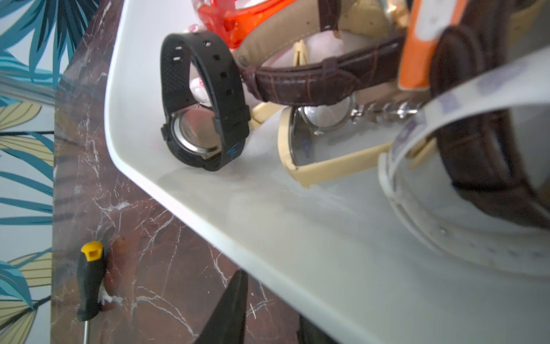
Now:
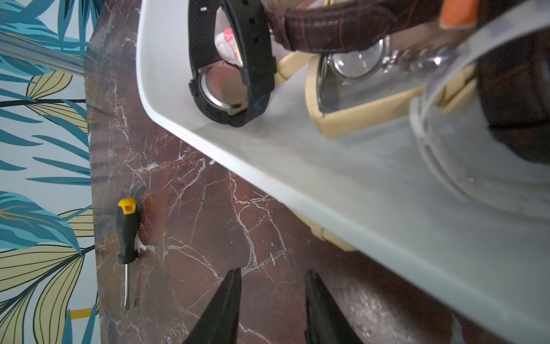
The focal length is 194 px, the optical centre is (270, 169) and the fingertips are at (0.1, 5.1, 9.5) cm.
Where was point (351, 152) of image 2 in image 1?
[329, 198]
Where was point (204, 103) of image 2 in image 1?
[176, 147]
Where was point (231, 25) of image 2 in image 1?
[202, 78]
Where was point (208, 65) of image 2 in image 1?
[182, 108]
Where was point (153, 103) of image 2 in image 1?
[119, 149]
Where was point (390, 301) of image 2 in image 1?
out of view
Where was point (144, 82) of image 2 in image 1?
[111, 126]
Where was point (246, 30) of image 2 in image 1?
[218, 84]
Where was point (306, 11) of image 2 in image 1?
[275, 70]
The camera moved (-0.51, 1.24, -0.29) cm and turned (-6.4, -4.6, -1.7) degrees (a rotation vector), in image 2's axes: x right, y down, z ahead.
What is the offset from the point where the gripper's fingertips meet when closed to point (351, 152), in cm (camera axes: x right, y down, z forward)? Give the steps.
Same point in image 1: (329, 198)
Lens distortion: small, but non-square pixels can throw off triangulation
Depth by eye ≈ 11.1 cm
Right of the camera = (x - centre x) * depth / focal length = (351 - 270) * 11.1 / 194 = 4.6 cm
Down from the camera = (y - centre y) * depth / focal length = (152 - 169) * 11.1 / 194 = -1.0 cm
From the fingertips = (right, down, depth) - fingertips = (4.6, -1.0, 11.1) - (0.1, 5.1, 9.5) = (4.5, -6.1, 1.6) cm
Between the fingers? no
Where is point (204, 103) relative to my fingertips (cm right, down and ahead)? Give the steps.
Same point in image 1: (176, 147)
Lens distortion: small, but non-square pixels can throw off triangulation
Depth by eye ≈ 13.5 cm
Right of the camera ≈ -4.6 cm
Down from the camera ≈ -4.3 cm
From the fingertips = (right, down, depth) - fingertips = (-4.6, -4.3, 13.5) - (0.1, 5.1, 9.5) = (-4.7, -9.4, 4.0) cm
Between the fingers? no
